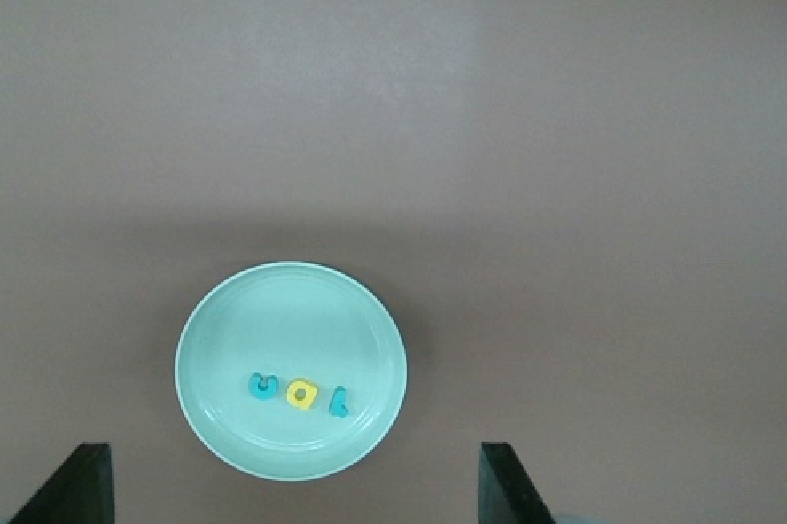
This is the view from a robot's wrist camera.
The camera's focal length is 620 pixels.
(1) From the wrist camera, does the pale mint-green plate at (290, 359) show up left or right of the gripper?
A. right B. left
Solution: B
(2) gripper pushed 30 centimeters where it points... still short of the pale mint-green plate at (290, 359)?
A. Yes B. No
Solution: A
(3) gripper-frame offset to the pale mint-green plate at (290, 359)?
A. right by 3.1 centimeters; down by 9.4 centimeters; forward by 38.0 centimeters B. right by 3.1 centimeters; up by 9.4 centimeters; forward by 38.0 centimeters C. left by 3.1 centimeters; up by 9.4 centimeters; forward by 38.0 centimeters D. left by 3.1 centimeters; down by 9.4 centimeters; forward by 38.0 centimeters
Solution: D
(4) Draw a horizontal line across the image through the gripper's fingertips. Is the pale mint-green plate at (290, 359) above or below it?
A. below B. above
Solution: B
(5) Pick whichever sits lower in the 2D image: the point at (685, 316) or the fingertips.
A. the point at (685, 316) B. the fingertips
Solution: B
